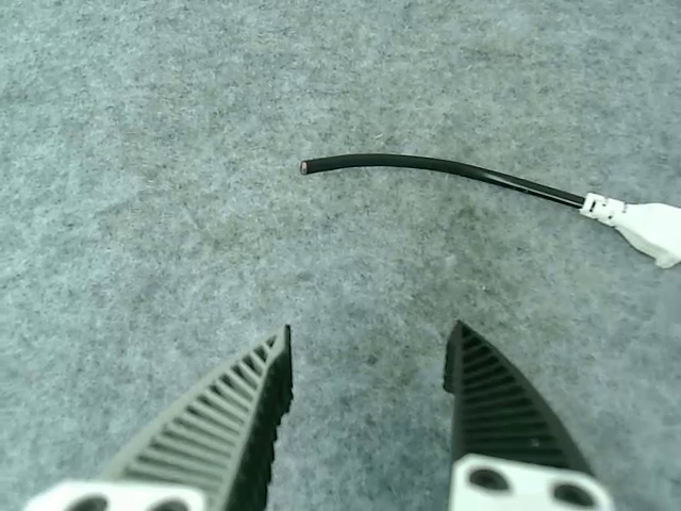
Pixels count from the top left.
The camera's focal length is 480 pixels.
pixel 16,87 depth estimate: 23.6 cm
point-to-point distance pixel 1,441–pixel 529,154: 23.4 cm
distant one of pixel 122,361, pixel 529,154: pixel 529,154
